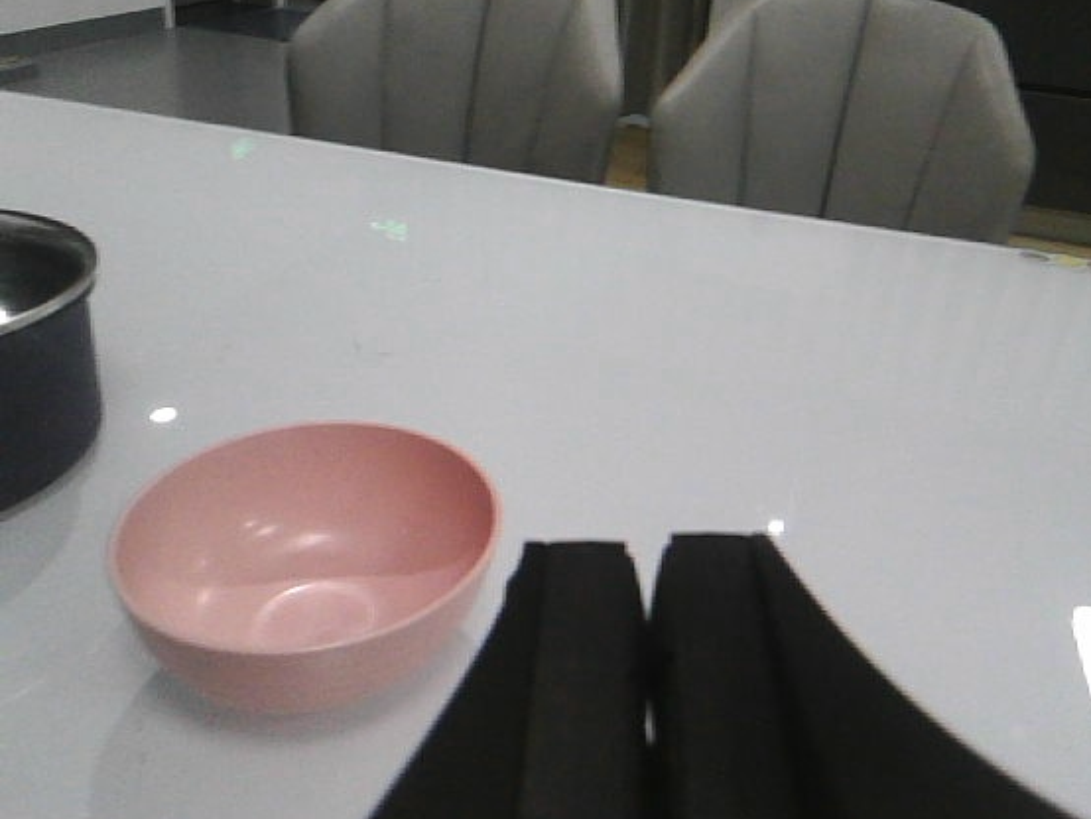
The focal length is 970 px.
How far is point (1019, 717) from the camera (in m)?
0.385
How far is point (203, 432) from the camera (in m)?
0.503
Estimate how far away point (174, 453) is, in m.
0.484
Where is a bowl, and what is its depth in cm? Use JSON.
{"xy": [304, 560], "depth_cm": 40.1}
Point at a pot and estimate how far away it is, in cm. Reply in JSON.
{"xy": [50, 388], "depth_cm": 42.6}
